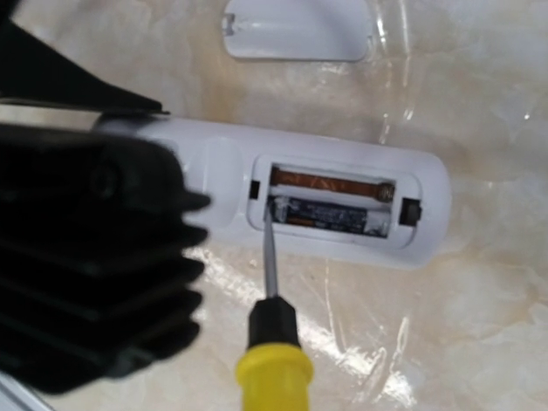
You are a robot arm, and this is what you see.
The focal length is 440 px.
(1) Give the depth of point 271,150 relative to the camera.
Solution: 158 millimeters
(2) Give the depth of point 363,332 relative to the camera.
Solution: 198 millimeters
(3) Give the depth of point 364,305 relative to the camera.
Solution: 197 millimeters
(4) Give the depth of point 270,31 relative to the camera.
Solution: 182 millimeters
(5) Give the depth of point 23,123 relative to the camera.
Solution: 220 millimeters
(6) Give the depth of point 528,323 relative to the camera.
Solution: 183 millimeters
